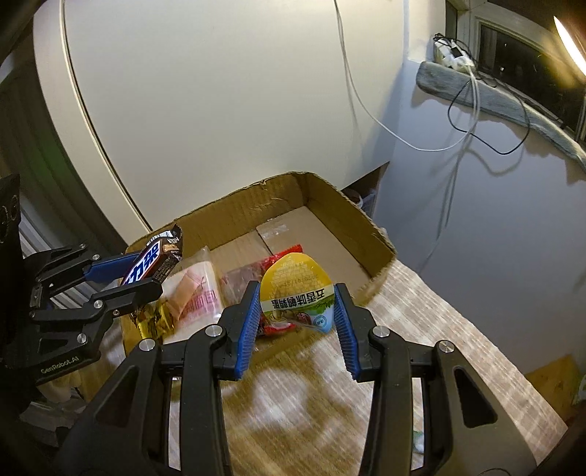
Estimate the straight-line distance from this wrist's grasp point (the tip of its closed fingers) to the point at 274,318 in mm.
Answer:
21

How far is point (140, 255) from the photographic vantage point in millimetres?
140

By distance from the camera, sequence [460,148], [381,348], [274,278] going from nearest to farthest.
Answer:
1. [381,348]
2. [274,278]
3. [460,148]

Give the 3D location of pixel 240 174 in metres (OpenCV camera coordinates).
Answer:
(-0.083, -0.090, 0.335)

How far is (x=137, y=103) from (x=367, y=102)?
1.402 ft

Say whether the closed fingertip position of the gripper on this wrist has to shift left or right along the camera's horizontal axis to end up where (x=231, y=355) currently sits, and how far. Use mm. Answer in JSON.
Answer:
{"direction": "left", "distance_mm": 23}

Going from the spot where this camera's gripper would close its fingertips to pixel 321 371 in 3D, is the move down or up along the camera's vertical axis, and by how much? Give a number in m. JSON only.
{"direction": "down", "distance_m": 0.093}

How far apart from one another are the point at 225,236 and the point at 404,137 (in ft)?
1.767

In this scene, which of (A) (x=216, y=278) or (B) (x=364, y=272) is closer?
(A) (x=216, y=278)

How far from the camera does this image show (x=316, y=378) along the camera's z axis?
0.576ft

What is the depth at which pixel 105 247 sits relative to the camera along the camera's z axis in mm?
338

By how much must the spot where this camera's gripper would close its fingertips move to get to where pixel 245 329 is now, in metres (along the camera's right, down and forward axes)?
(-0.019, 0.001, -0.049)

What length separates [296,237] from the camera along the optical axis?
279mm

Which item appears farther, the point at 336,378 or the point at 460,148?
the point at 460,148

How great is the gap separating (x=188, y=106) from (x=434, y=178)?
23.27 inches

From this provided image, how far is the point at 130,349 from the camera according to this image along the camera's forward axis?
140mm

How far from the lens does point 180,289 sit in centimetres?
19.2

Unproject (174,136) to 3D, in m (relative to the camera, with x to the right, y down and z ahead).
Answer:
(-0.148, -0.118, 0.234)

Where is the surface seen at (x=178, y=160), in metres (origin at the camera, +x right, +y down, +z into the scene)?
(-0.151, -0.093, 0.257)

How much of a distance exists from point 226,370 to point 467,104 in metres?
0.585

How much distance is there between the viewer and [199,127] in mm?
249

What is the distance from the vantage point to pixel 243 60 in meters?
0.223

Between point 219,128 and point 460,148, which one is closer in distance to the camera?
point 219,128

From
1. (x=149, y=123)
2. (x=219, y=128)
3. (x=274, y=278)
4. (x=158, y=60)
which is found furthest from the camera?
(x=219, y=128)

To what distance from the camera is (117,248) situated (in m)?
0.357

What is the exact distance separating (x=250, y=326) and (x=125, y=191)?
259mm

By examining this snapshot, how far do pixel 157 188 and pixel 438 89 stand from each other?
0.591 metres
